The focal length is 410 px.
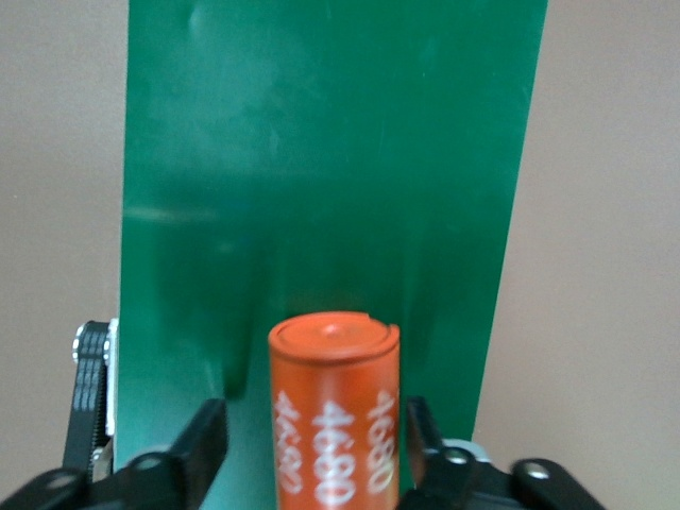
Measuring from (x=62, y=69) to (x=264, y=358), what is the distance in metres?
0.171

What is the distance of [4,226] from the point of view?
0.204 meters

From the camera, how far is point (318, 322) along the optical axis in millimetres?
152

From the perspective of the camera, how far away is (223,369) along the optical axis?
6.31 inches

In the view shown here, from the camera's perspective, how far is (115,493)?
105mm

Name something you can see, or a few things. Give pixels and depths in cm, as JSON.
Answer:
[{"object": "orange cylinder", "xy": [335, 409], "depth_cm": 12.8}]

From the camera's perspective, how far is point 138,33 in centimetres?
13.6

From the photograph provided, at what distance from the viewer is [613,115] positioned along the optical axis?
0.802 ft

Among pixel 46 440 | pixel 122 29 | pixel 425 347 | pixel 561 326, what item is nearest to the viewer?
pixel 425 347

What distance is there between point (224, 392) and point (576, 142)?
23.7 cm

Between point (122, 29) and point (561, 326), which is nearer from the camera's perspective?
point (122, 29)

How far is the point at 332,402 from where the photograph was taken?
0.128 meters

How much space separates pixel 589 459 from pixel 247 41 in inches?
12.84

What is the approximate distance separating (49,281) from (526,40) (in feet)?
0.810

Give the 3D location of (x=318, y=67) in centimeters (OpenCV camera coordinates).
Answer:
(-0.9, -6.9, 14.7)

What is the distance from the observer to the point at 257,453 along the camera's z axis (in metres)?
0.168

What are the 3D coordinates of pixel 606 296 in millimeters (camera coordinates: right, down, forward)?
(169, 24, 263)
